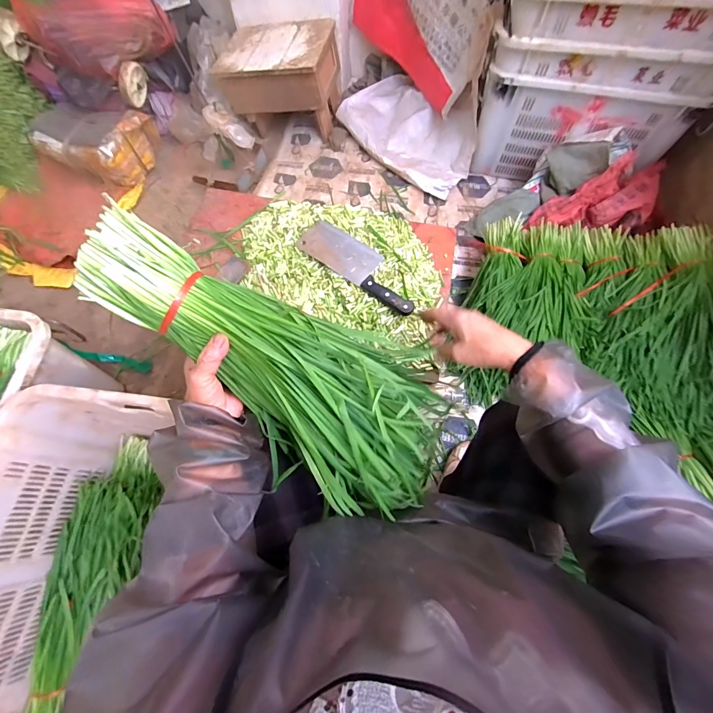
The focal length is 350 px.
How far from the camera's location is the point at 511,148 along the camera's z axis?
4.302 feet

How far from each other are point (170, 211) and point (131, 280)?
1.267 metres

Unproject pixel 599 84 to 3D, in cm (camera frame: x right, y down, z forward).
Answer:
(74.4, -83.2, 106.6)

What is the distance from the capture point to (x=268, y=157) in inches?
57.48

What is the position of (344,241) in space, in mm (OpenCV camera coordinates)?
(-24, -238, 721)

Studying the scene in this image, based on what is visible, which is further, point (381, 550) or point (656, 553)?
point (381, 550)

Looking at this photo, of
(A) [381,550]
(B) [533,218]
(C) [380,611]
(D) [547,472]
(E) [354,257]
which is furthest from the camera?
(B) [533,218]

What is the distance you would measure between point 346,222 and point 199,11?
1486 millimetres

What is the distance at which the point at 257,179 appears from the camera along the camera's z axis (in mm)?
1410

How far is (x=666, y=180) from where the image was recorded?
136.3cm

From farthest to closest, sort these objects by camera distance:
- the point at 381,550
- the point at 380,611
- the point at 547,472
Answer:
the point at 547,472, the point at 381,550, the point at 380,611

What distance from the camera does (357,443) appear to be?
0.394 meters

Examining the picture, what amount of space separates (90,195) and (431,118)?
1.446m

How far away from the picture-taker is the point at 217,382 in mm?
398

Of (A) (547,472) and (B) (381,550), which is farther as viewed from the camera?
(A) (547,472)

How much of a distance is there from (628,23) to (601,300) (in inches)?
29.48

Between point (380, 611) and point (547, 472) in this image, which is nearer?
point (380, 611)

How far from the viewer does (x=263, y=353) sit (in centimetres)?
38.3

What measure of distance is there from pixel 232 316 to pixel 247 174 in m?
1.269

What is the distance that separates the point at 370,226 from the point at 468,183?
86.6 cm

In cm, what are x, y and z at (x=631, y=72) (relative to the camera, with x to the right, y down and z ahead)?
(82.4, -85.1, 104.3)

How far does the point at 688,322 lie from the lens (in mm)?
904

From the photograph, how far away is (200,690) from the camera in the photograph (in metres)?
0.252
